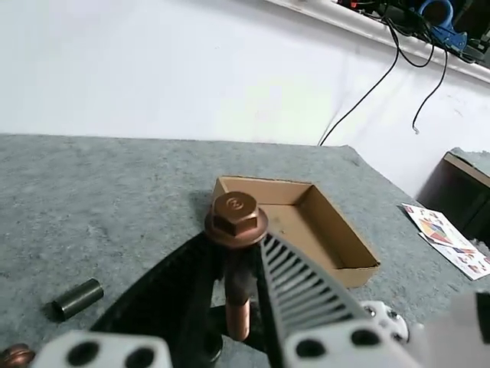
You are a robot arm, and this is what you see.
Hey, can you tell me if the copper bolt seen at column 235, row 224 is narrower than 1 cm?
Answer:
No.
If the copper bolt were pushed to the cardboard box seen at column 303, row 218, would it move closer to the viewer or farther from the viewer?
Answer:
Farther.
